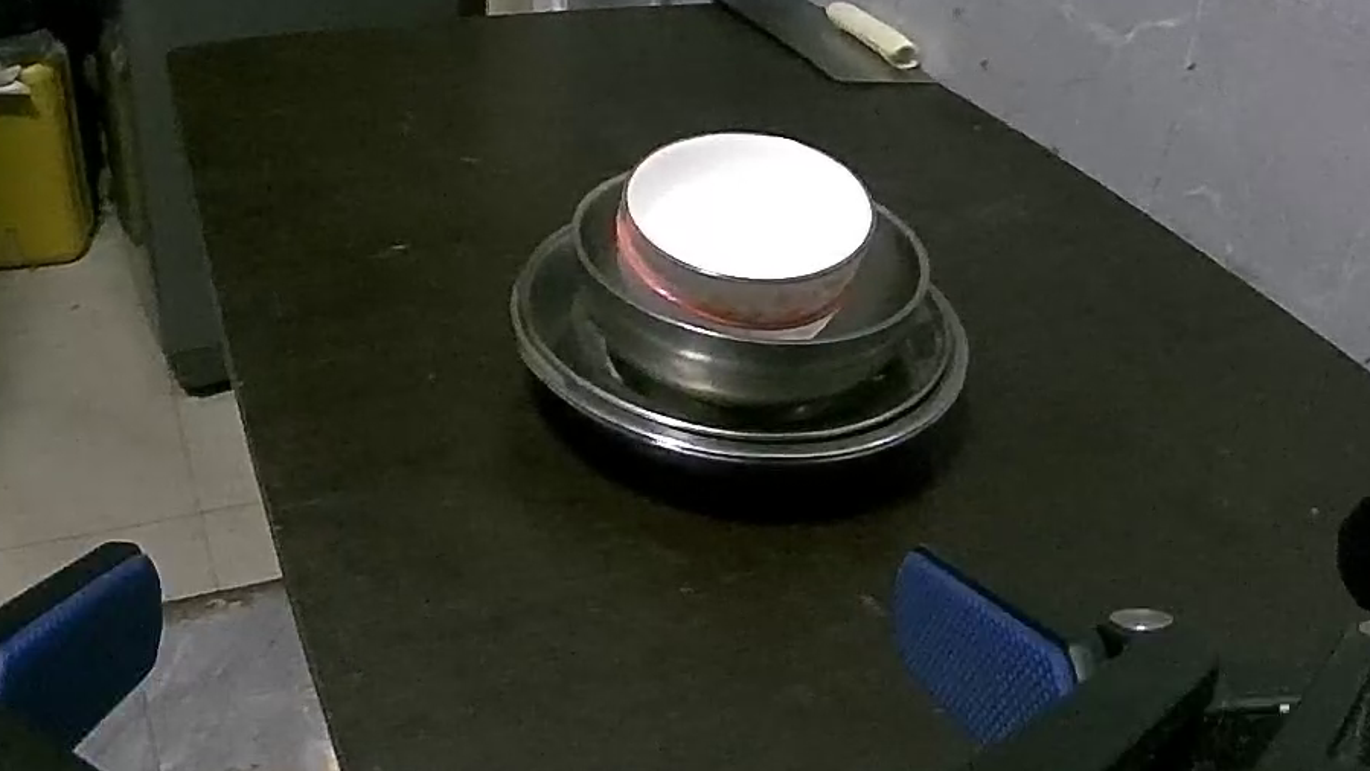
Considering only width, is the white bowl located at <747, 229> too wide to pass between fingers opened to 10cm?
Nope
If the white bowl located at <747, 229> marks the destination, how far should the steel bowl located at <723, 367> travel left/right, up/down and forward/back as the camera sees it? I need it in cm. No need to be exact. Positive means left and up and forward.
(-1, +4, +1)
